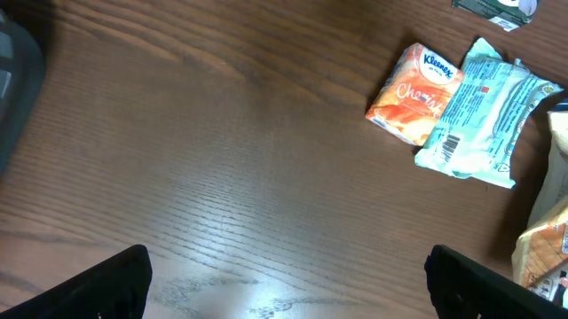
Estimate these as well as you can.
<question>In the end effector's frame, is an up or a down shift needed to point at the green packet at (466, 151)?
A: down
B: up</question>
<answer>A</answer>
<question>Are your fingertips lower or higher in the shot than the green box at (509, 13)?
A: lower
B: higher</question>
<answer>A</answer>
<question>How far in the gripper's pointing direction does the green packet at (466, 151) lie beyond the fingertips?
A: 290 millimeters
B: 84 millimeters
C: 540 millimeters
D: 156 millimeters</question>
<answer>D</answer>
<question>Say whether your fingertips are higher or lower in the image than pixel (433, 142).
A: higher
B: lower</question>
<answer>B</answer>
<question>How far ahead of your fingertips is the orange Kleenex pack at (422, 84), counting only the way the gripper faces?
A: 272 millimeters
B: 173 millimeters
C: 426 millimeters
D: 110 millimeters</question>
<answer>B</answer>
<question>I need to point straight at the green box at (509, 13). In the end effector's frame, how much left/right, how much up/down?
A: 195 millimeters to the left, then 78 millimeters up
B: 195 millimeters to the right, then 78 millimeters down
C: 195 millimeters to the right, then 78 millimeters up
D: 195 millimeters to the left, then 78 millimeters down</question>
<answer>C</answer>
